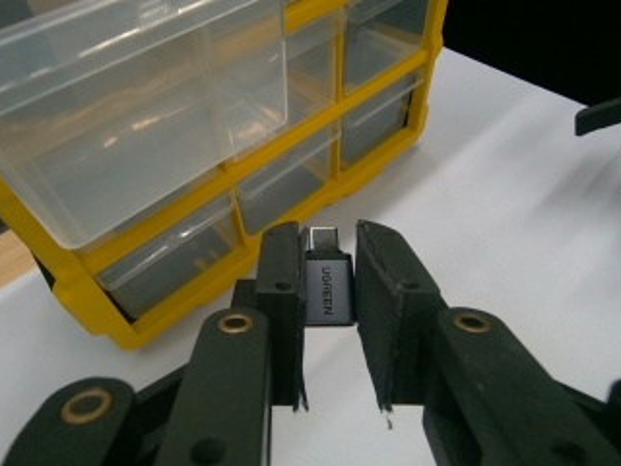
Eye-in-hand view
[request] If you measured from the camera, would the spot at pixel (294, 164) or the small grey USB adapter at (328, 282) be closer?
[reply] small grey USB adapter at (328, 282)
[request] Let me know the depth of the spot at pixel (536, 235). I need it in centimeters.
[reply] 42.3
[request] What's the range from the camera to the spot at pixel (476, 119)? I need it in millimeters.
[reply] 537
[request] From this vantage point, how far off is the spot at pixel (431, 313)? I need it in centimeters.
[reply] 7.7
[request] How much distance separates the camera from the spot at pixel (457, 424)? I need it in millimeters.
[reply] 68
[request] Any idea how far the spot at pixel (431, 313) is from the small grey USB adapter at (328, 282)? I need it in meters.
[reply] 0.026
